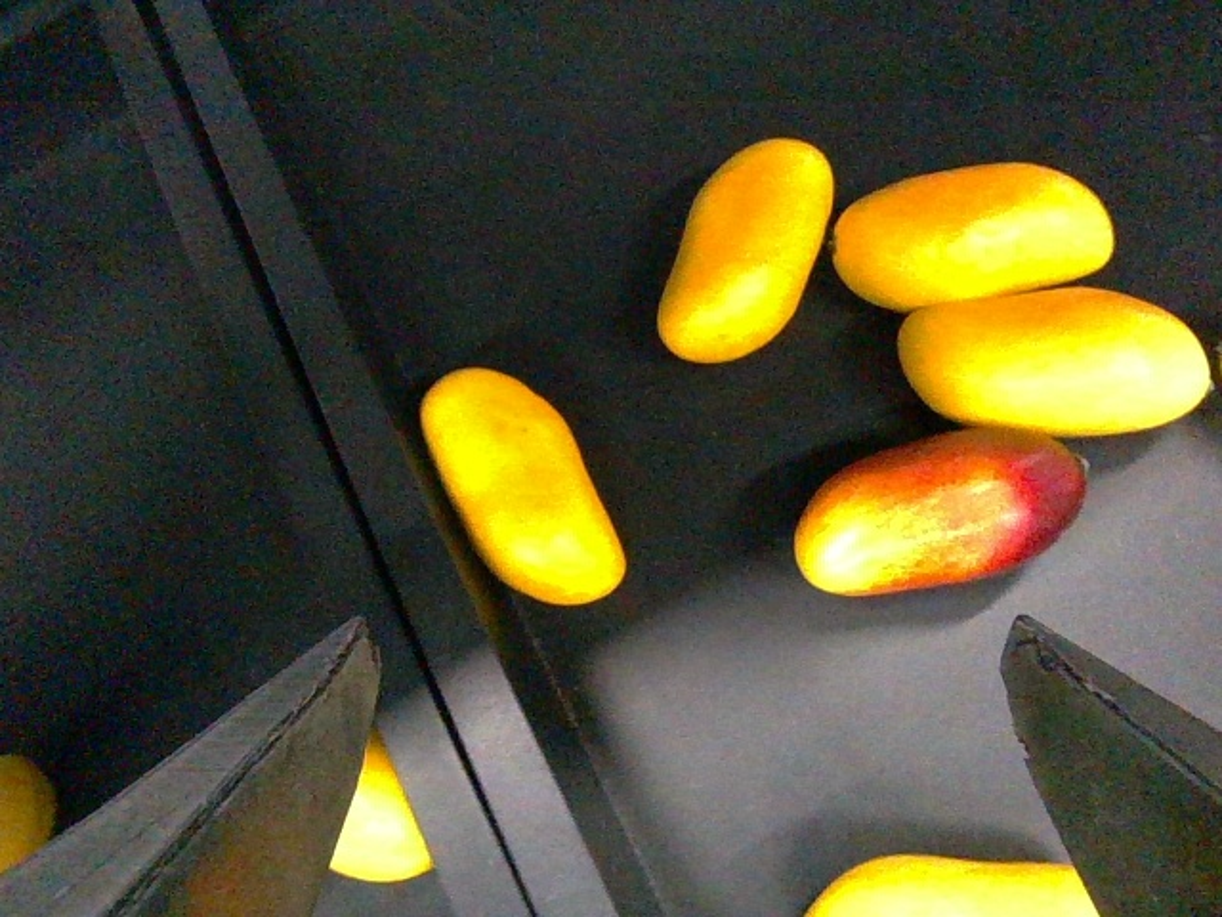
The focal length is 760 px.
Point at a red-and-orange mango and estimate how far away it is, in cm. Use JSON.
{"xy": [940, 509], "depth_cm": 29.1}
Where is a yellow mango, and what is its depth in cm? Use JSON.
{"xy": [520, 484], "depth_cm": 32.7}
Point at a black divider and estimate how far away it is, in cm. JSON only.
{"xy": [327, 383], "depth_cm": 34.3}
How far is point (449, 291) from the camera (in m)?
0.412
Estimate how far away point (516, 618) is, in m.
0.348
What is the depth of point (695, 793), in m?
0.323
